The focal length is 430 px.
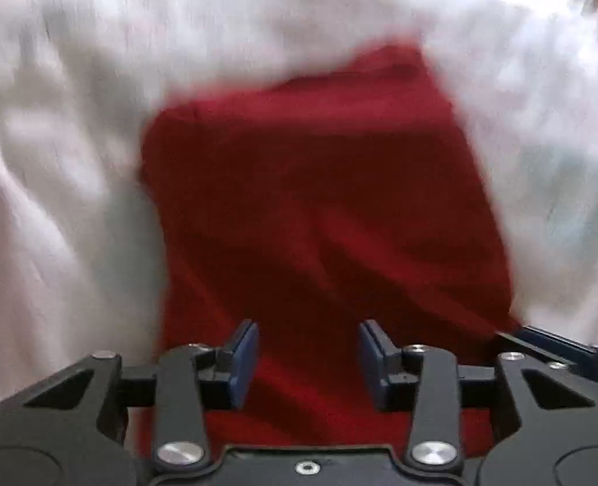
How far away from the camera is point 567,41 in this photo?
632mm

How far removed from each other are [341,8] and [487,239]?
371mm

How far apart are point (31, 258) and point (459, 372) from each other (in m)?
0.236

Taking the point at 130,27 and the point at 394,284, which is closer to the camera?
the point at 394,284

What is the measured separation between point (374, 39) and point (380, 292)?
1.118 feet

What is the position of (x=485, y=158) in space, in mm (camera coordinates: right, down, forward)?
(162, -72, 349)

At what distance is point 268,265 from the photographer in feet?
0.789

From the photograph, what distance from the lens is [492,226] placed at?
0.900ft

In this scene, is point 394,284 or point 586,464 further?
point 394,284

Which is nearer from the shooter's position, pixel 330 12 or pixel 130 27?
pixel 130 27

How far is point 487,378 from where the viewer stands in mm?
90

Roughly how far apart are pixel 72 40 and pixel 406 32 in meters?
0.387

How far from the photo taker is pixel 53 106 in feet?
1.008

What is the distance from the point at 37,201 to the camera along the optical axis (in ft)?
0.823

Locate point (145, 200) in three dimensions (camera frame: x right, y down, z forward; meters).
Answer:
(-0.101, -0.027, 0.274)

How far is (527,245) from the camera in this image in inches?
11.72

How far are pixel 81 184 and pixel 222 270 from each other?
4.83 inches

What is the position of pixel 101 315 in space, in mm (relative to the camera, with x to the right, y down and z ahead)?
(-106, 40, 215)

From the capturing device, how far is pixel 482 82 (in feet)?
1.442

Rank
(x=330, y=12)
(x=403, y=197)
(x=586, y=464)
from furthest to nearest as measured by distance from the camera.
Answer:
1. (x=330, y=12)
2. (x=403, y=197)
3. (x=586, y=464)

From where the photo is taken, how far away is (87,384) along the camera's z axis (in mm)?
85

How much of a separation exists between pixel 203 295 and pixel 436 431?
0.593 feet

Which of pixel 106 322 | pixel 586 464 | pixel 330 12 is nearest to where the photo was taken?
pixel 586 464
